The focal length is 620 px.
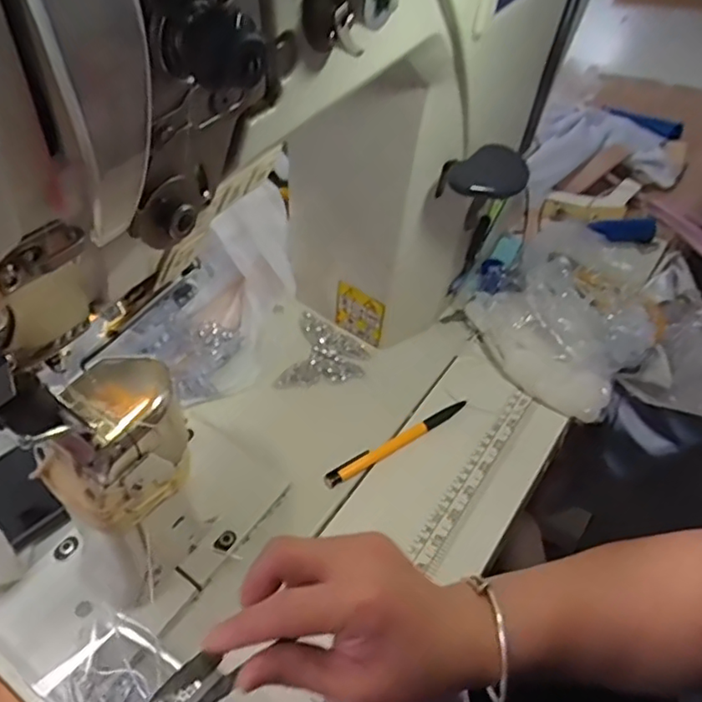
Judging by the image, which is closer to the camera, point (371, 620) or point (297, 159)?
point (371, 620)

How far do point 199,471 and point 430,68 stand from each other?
0.326 metres

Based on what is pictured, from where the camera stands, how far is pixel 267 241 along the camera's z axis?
0.504 metres

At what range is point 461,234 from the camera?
532 millimetres

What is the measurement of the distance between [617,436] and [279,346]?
0.352 m

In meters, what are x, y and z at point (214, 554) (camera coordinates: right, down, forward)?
(-0.097, 0.144, 0.438)

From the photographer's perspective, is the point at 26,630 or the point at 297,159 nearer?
the point at 26,630

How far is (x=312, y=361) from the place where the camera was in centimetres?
55.2

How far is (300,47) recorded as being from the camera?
23.2 cm

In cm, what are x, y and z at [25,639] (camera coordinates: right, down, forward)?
(-20.8, 18.5, 39.5)

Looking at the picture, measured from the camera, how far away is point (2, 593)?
0.419 metres

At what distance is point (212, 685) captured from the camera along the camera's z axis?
28.1cm

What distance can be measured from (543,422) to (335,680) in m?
0.311

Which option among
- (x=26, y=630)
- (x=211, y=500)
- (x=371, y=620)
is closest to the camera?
(x=371, y=620)

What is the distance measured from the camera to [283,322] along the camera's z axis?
576 millimetres

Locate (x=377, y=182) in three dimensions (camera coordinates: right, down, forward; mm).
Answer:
(19, -121, 442)

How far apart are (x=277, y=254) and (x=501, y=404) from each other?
23.3 centimetres

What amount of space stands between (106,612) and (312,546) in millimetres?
186

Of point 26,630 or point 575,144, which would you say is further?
point 575,144

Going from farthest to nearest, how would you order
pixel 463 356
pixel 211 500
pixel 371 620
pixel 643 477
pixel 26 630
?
pixel 643 477
pixel 463 356
pixel 211 500
pixel 26 630
pixel 371 620

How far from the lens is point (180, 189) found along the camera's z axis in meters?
0.211

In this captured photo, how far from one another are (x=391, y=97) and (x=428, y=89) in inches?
1.07

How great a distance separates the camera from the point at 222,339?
56.5 cm
